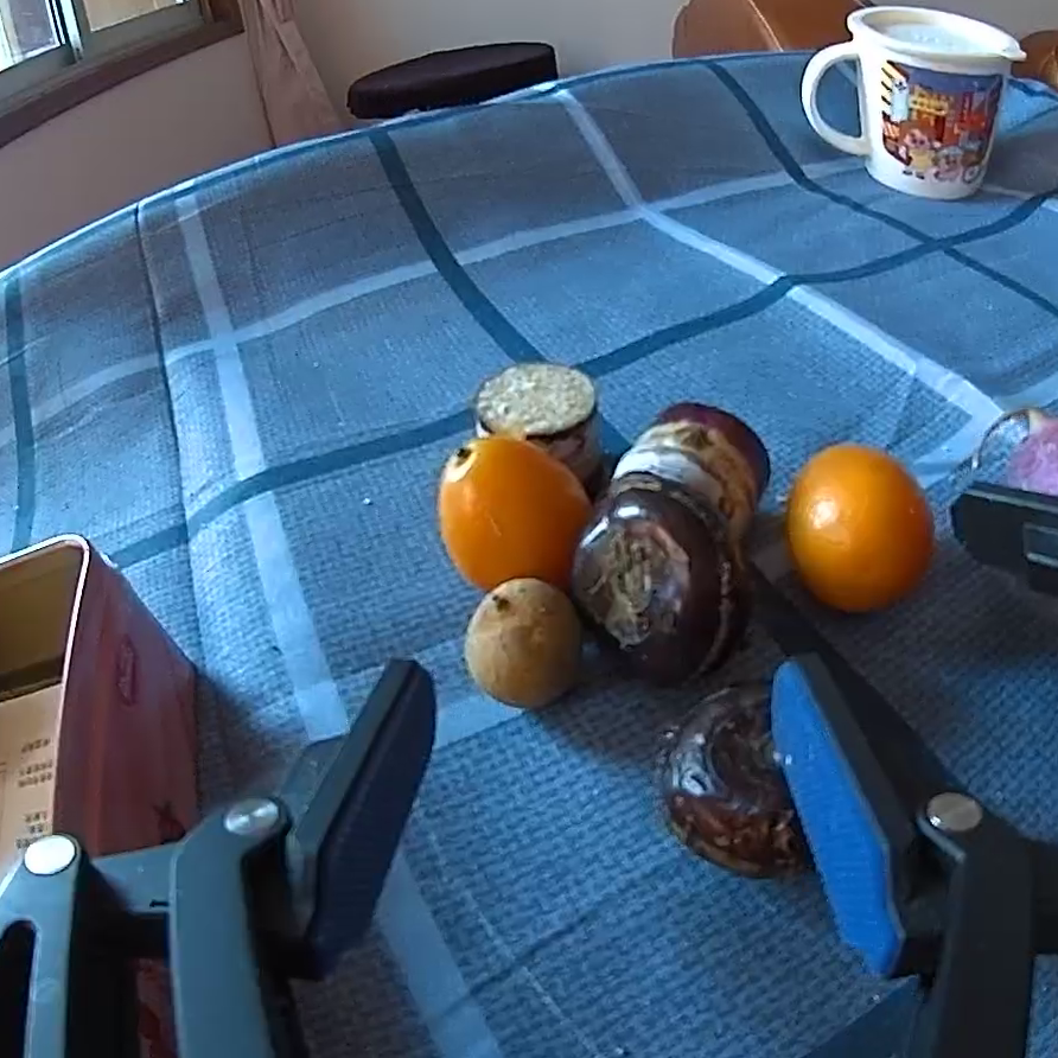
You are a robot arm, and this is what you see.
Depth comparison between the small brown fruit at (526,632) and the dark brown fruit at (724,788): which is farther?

the small brown fruit

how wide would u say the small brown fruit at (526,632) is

approximately 2.4 centimeters

